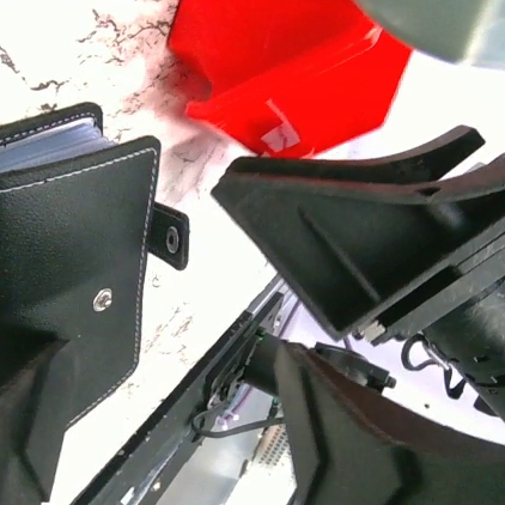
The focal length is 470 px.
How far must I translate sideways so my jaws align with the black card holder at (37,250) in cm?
left by 3.6 centimetres
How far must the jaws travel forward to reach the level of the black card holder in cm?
0.9 centimetres
